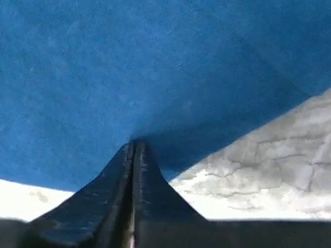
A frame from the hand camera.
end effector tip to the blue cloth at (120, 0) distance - 5.9 centimetres
